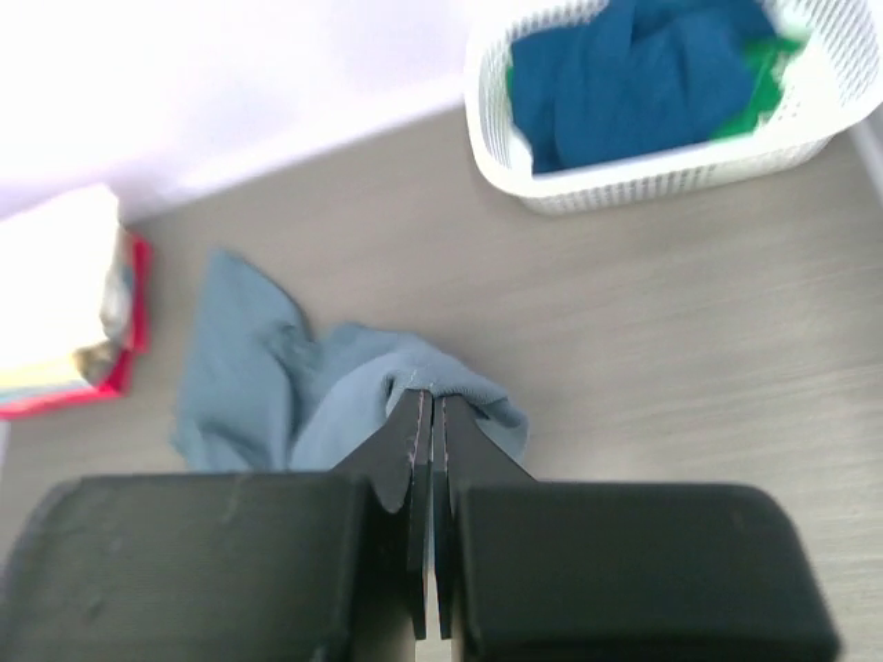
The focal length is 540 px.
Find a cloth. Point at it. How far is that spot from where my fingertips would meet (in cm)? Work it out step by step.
Where the fingertips would meet: at (433, 395), depth ≈ 14.9 cm
Cloth: at (645, 79), depth ≈ 48.5 cm
Ahead = object depth - fingertip depth = 48.5 - 14.9 = 33.6 cm
Right of the fingertips ≈ 18.5 cm
Down from the fingertips ≈ -24.5 cm
Distance = √(ahead² + right² + down²) = √(33.6² + 18.5² + (-24.5)²) = 45.5 cm
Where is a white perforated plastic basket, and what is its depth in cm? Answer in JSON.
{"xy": [835, 82], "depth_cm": 50.5}
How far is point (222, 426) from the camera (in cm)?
63.6
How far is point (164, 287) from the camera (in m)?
0.758
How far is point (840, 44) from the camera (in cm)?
49.6
